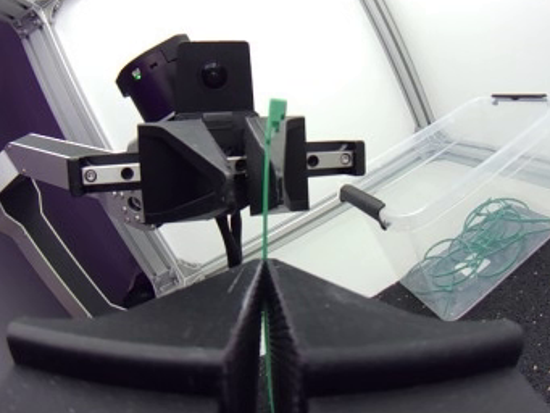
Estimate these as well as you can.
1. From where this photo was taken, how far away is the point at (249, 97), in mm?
209 mm.
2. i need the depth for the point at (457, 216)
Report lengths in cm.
34.1 cm.
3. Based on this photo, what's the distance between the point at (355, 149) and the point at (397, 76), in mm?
726 mm.
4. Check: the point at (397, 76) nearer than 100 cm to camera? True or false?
True.
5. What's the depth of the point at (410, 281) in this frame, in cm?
44.0 cm.
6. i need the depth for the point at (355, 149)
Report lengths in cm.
20.7 cm.
